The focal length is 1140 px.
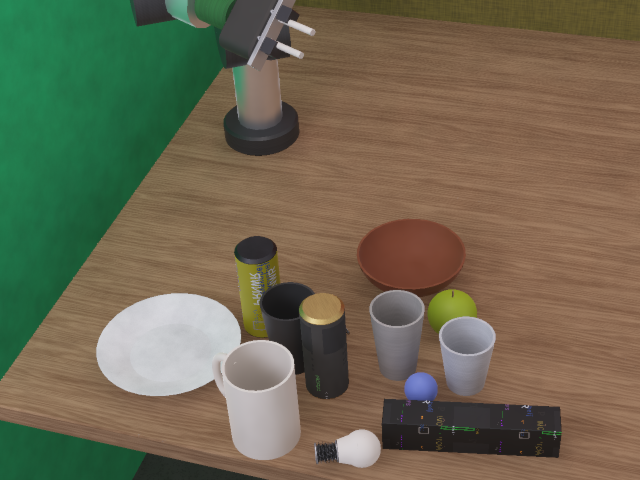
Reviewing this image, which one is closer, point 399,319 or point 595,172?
point 399,319

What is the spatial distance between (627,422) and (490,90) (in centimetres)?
73.3

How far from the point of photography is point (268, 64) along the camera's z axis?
172.0 centimetres

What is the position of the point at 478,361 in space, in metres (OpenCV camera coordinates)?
(0.185, 0.142, 1.334)

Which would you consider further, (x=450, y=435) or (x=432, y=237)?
(x=432, y=237)

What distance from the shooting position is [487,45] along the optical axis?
2.01 m

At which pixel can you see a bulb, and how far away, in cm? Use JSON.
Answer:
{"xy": [351, 449], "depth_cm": 128.3}

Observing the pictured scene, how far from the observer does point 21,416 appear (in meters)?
1.41

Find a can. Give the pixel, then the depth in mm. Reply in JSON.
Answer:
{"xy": [324, 345], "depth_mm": 1325}

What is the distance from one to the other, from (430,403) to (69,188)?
74.9 centimetres

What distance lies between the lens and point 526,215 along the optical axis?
1641 mm

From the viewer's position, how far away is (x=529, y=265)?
155.8 centimetres

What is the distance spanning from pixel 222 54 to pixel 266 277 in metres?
0.45

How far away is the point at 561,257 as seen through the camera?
1.57m

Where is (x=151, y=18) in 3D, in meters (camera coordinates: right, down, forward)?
(-0.209, -0.275, 1.417)

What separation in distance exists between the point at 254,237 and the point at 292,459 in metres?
0.28

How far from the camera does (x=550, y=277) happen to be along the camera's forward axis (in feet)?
5.04

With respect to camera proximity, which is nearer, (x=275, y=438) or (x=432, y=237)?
(x=275, y=438)

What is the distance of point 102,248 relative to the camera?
1.64 m
